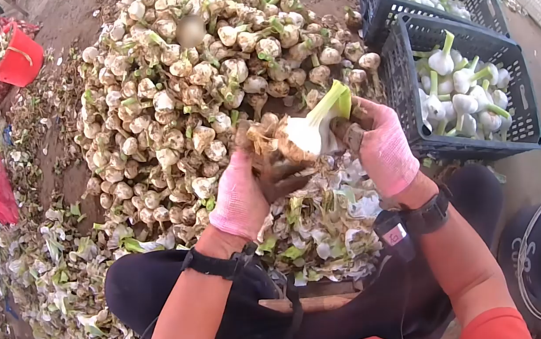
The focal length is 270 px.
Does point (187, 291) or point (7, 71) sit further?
point (7, 71)

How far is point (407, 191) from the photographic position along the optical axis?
277 millimetres

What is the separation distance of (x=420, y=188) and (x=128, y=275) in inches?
14.64

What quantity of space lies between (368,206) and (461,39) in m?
0.502

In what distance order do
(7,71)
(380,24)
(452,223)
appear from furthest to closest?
1. (7,71)
2. (380,24)
3. (452,223)

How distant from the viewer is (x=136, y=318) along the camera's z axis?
0.283 meters

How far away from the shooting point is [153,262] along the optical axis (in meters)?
0.322

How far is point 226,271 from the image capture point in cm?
28.8

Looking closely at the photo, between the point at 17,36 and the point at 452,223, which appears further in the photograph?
the point at 17,36

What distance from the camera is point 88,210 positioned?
75.0 centimetres

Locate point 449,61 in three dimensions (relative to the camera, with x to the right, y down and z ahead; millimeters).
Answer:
(433, -243, 497)

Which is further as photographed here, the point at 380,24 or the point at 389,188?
the point at 380,24

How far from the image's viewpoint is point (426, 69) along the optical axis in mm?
567

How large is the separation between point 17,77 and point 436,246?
1472 millimetres

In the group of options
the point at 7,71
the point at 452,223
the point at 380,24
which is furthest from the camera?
the point at 7,71

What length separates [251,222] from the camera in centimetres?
29.6

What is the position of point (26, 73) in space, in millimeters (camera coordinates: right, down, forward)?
(-1053, -418, 758)

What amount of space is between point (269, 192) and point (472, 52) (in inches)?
26.90

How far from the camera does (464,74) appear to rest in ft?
1.614

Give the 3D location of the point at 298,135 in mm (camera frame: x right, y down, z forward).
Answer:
(30, -36, 285)

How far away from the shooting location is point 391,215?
0.951ft

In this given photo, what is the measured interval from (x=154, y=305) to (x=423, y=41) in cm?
78.9

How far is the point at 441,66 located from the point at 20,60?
58.45 inches
